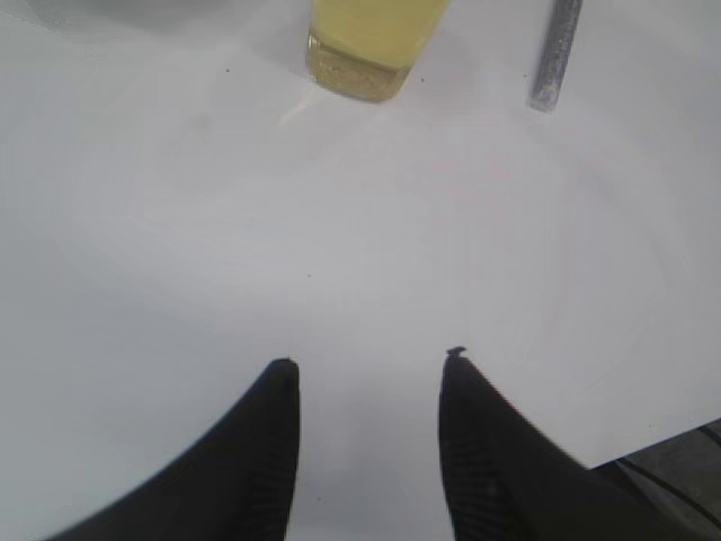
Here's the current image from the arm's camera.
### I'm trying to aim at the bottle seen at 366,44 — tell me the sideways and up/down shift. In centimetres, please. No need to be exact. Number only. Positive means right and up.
(0, 7)

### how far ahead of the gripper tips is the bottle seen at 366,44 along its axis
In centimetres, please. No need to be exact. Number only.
19

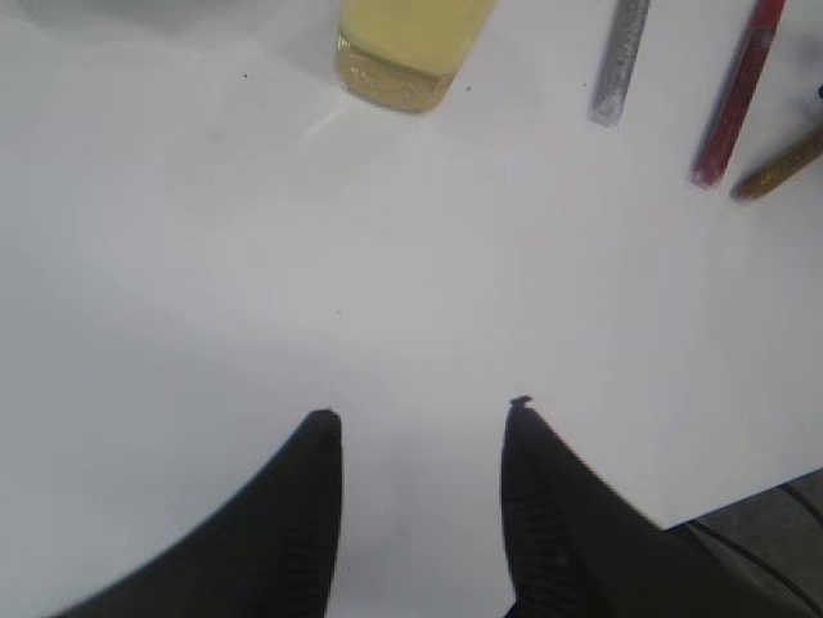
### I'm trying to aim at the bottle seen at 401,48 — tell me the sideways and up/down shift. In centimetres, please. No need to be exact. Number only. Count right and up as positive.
(-1, 7)

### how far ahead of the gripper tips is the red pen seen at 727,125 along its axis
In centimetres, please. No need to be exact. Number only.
26

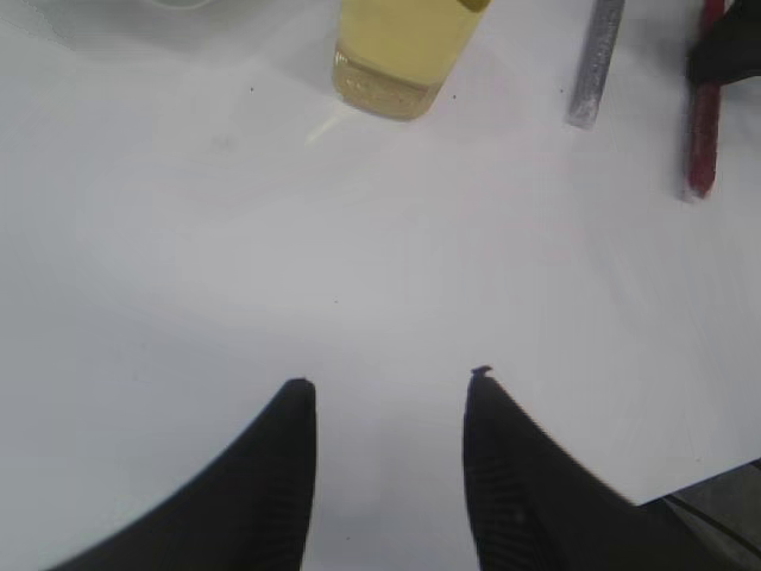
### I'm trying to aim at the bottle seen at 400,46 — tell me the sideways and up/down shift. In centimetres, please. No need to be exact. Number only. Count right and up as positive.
(1, 7)

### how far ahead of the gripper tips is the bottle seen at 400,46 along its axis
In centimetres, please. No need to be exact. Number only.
18

